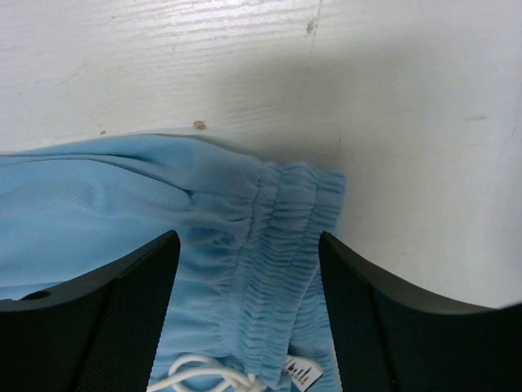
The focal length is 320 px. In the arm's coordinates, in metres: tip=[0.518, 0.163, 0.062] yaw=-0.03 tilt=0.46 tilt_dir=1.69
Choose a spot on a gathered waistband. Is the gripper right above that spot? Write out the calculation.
Gathered waistband: at (281, 238)
Spot straight below the gripper: (255, 208)
Error right in the picture ≈ 0.016 m
Error up in the picture ≈ -0.017 m
Picture right, in the arm's axes = (cos(yaw), sin(yaw)) = (cos(-0.03), sin(-0.03)) = (1.000, -0.030)
Picture up, in the arm's axes = (-sin(yaw), cos(yaw)) = (0.030, 1.000)
Move = error right × picture right + error up × picture up = 0.016 × (1.000, -0.030) + (-0.017) × (0.030, 1.000) = (0.015, -0.017) m
New position = tip + move = (0.518, 0.163) + (0.015, -0.017) = (0.533, 0.146) m
Length of the move = √(0.015² + (-0.017)²) = 0.023 m
Lined up (within 0.02 m)? 0.023 ≥ 0.02, so no
